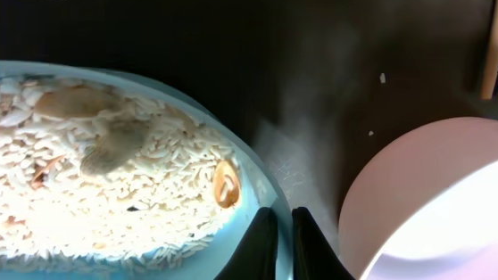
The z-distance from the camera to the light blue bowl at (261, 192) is 0.11 metres.
